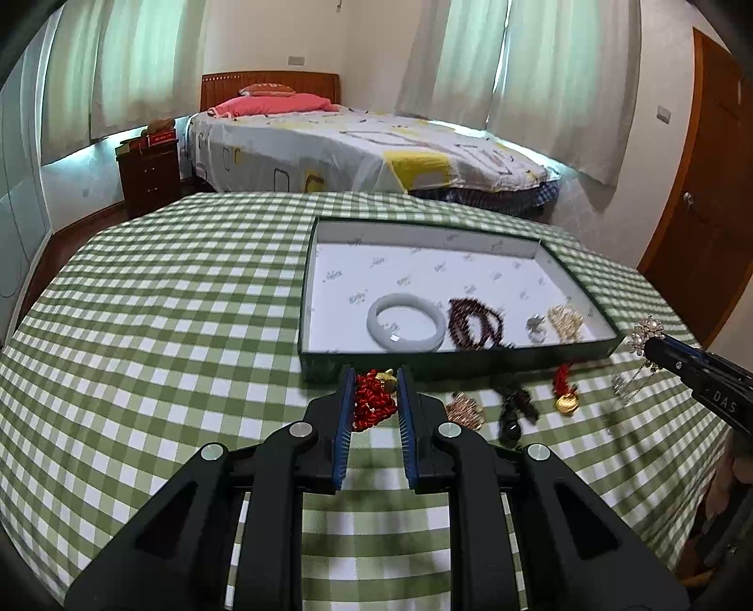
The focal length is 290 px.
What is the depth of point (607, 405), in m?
0.203
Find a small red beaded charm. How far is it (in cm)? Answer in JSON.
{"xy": [375, 406], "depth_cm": 11.8}
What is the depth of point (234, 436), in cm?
15.7
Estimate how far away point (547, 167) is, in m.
1.390
